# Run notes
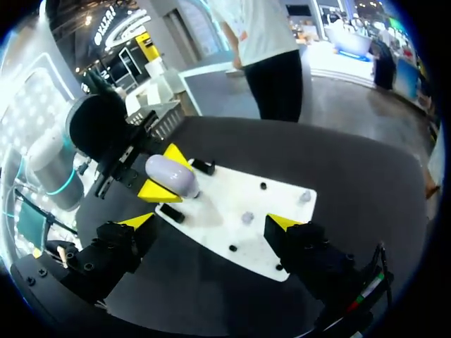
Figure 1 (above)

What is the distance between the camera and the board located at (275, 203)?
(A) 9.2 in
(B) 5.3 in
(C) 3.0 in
A
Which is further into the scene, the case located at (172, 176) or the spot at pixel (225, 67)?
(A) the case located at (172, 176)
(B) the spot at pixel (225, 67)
B
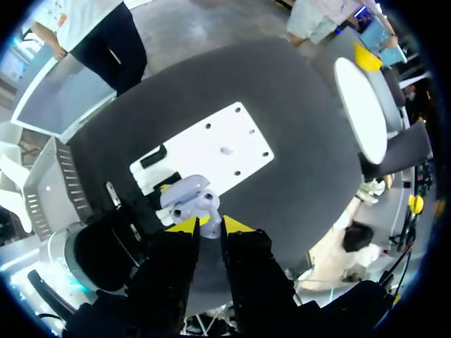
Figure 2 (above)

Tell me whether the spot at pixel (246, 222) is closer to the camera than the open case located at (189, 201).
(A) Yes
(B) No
B
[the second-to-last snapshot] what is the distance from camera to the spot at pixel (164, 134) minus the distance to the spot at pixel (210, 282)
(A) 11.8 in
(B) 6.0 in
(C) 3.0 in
A
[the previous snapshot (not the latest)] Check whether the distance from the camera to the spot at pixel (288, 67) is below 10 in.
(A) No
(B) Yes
A
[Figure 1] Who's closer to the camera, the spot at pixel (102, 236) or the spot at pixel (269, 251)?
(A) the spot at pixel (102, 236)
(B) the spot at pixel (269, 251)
A
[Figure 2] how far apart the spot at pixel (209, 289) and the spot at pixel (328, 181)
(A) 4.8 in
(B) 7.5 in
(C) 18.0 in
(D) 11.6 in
C
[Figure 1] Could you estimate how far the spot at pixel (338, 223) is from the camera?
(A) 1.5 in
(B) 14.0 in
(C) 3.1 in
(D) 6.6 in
D
